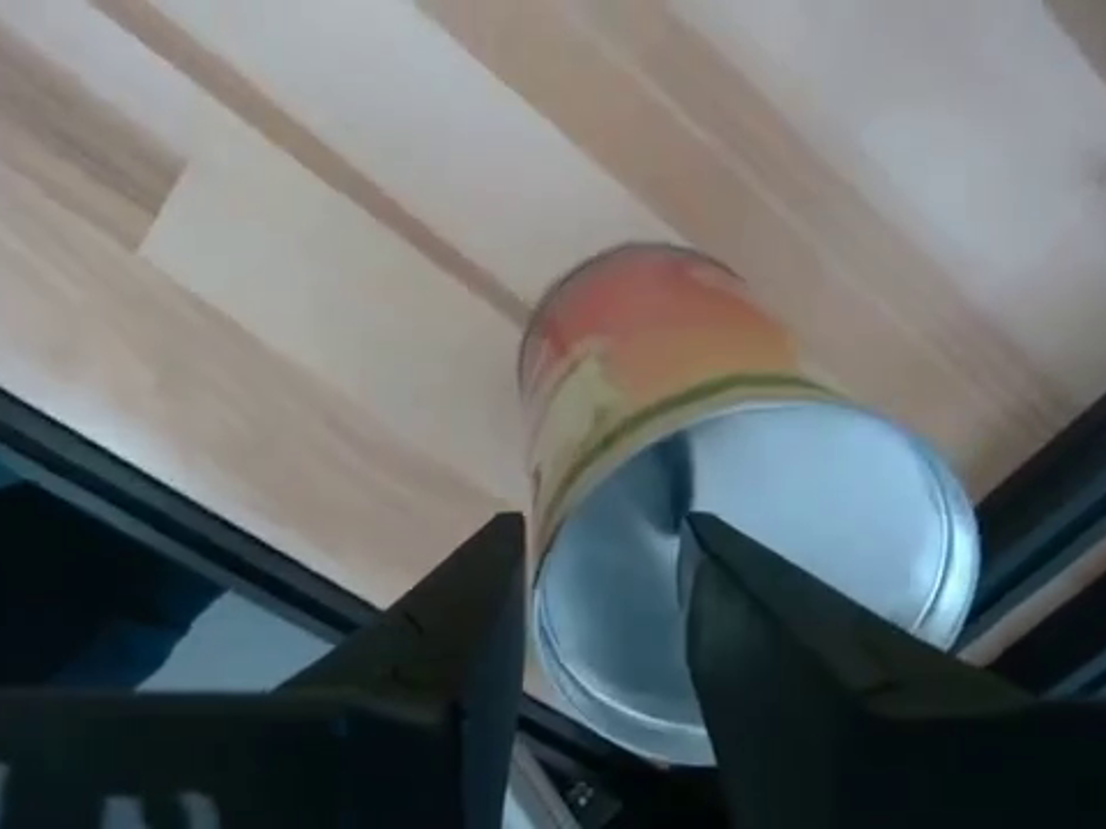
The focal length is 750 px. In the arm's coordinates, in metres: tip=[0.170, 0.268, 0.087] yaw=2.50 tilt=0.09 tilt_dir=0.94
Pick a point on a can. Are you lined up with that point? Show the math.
Can: pixel (678, 415)
Going straight down, the gripper lands at: (597, 531)
Gap right in the picture ≈ 0.010 m
Gap up in the picture ≈ 0.019 m
Picture right, in the arm's axes = (cos(yaw), sin(yaw)) = (cos(2.50), sin(2.50)) = (-0.801, 0.598)
Picture up, in the arm's axes = (-sin(yaw), cos(yaw)) = (-0.598, -0.801)
Move = gap right × picture right + gap up × picture up = 0.010 × (-0.801, 0.598) + 0.019 × (-0.598, -0.801) = (-0.019, -0.009) m
Goal = tip + move = (0.170, 0.268) + (-0.019, -0.009) = (0.151, 0.259) m
Length of the move = √((-0.019)² + (-0.009)²) = 0.021 m
Lined up (within 0.02 m)? 0.021 ≥ 0.02, so no
